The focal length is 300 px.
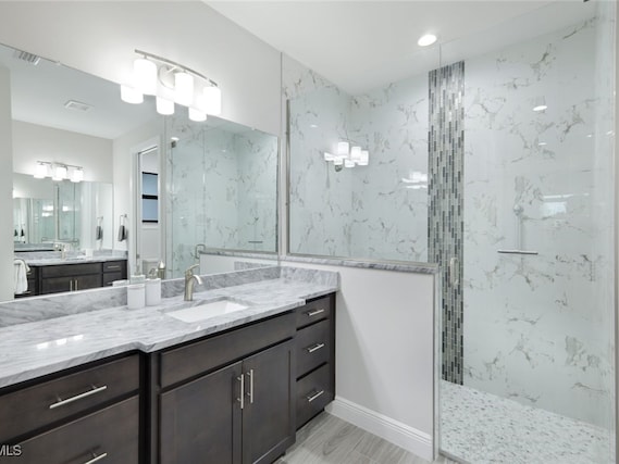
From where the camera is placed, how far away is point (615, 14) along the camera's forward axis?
1.21m

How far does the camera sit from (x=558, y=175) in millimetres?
2198

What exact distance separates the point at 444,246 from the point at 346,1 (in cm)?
166

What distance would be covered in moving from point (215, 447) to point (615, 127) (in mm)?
2040

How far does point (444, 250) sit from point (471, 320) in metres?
0.85

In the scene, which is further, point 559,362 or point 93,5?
point 559,362

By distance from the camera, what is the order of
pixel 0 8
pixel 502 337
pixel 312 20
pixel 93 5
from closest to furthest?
1. pixel 0 8
2. pixel 93 5
3. pixel 312 20
4. pixel 502 337

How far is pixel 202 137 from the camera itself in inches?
78.3

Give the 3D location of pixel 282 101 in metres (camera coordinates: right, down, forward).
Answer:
(-0.23, -1.08, 2.51)

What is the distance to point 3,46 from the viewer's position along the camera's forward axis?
1.17 m

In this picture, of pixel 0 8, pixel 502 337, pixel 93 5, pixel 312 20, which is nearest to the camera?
pixel 0 8

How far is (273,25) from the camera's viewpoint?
6.91 feet

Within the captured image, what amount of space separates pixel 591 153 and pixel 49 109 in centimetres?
305

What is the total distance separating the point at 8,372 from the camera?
2.66ft

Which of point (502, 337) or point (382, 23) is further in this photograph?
point (502, 337)

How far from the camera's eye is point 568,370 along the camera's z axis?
221 centimetres

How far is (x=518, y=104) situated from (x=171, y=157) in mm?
2438

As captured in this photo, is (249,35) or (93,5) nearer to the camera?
(93,5)

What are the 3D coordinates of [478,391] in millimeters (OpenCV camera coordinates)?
(1338, 1278, 2507)

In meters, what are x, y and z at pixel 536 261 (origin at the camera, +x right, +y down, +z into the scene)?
(1.66, 0.22, 2.32)

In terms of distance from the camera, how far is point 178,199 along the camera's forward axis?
189 centimetres

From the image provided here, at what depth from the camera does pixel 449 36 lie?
219 centimetres

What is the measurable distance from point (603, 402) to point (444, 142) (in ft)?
5.41
